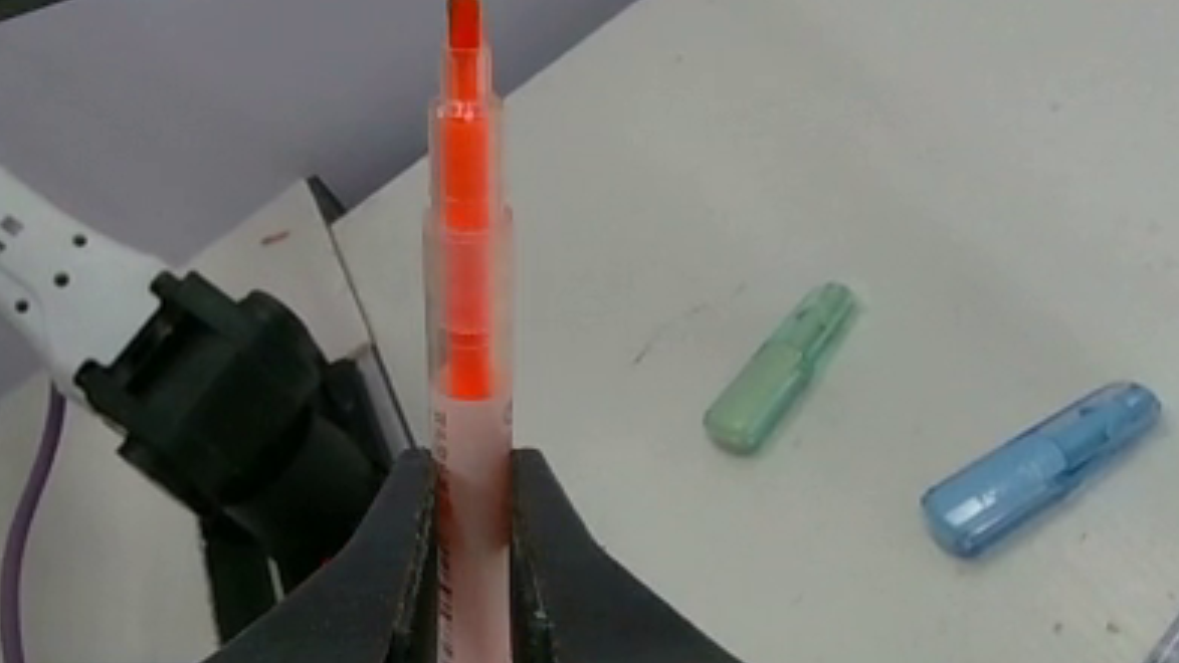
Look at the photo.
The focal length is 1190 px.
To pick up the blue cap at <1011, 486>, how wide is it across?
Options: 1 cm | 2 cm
2 cm
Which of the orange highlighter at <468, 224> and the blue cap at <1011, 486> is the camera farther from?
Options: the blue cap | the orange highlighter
the blue cap
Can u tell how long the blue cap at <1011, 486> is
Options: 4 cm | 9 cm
9 cm
